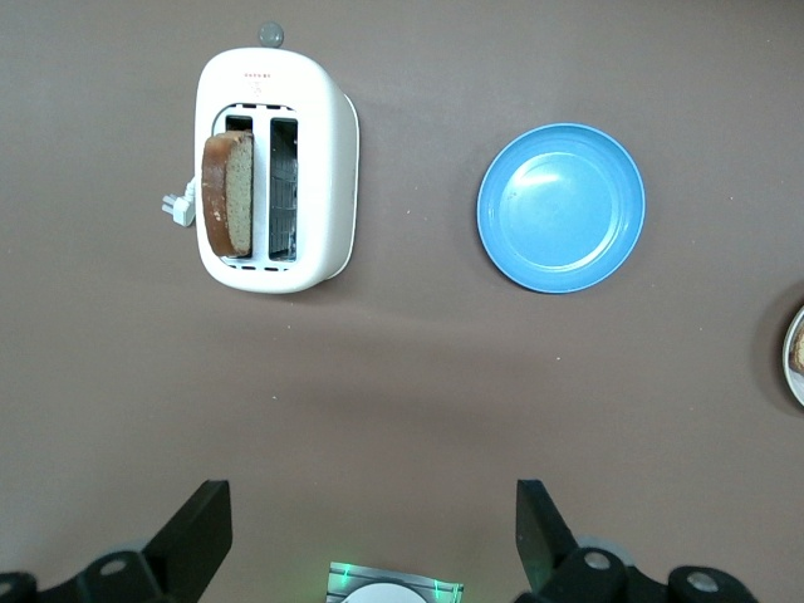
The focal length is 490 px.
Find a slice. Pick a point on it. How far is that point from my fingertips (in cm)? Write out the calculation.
Where the fingertips would meet: at (375, 490), depth ~ 16.4 cm
Slice: at (228, 162), depth ~ 38.7 cm
Ahead = object depth - fingertip depth = 38.7 - 16.4 = 22.3 cm
Right of the fingertips ~ -13.2 cm
Down from the fingertips ~ -17.7 cm
Total distance = sqrt(ahead**2 + right**2 + down**2) = sqrt(22.3**2 + (-13.2)**2 + (-17.7)**2) = 31.4 cm
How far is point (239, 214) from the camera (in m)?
0.42
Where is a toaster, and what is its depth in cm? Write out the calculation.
Location: (274, 93)
Edges: (277, 48), (277, 293)
Size in pixels = 293 - 48 = 245 px
Physical size ~ 22.0 cm
Depth = focal length * physical size / size in pixels = 490 * 22.0 / 245 = 44.0 cm
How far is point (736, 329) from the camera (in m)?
0.61
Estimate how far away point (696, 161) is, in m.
0.58
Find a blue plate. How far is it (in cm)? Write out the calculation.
Location: (562, 191)
Edges: (560, 123), (560, 292)
Size in pixels = 292 - 123 = 169 px
Physical size ~ 19.7 cm
Depth = focal length * physical size / size in pixels = 490 * 19.7 / 169 = 57.1 cm
